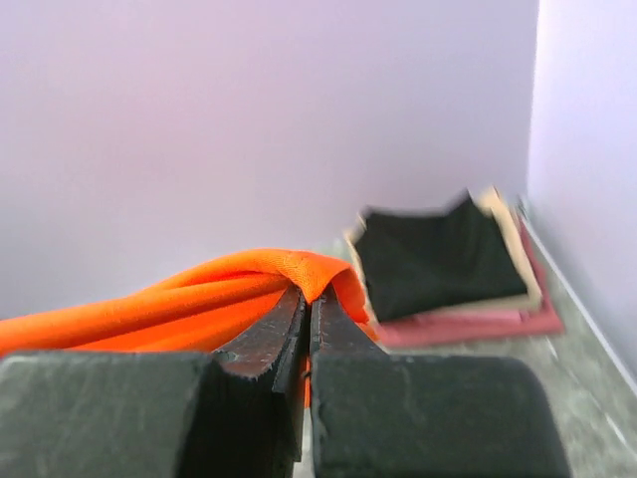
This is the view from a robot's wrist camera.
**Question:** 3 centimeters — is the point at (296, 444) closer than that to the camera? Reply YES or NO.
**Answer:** NO.

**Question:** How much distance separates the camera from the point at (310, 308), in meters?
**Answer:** Maybe 0.110 meters.

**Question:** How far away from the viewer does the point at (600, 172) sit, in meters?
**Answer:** About 0.457 meters.

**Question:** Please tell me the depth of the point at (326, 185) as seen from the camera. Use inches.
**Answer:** 27.4 inches, roughly.

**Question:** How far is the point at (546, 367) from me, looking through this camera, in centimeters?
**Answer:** The camera is 49.1 centimeters from the point at (546, 367).

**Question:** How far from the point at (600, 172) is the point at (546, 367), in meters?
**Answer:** ~0.248 meters

